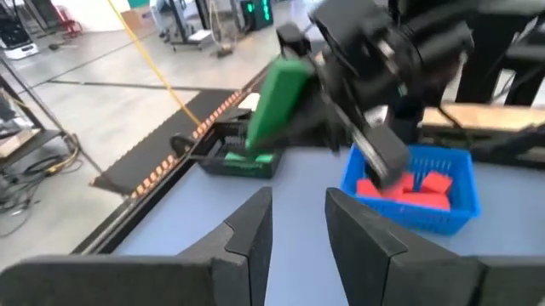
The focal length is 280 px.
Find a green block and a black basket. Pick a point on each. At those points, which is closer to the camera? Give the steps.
Green block: at (290, 73), depth: about 21.0 cm
Black basket: at (222, 140), depth: about 55.5 cm
Comparison: 21.0 < 55.5
Answer: green block
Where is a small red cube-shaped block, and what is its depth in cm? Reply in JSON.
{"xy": [438, 182], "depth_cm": 35.9}
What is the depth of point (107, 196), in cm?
184.5
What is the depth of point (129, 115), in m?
2.807
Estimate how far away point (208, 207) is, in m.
0.438
